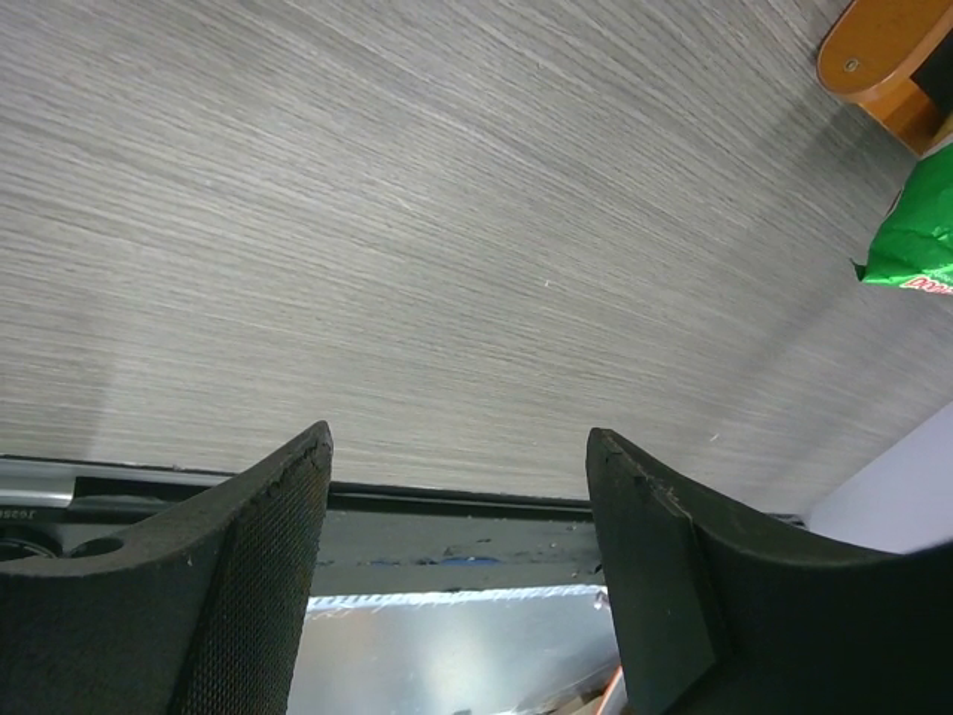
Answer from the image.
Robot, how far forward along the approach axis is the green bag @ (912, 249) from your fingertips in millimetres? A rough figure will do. Around 125 mm.
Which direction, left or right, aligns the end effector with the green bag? Right.
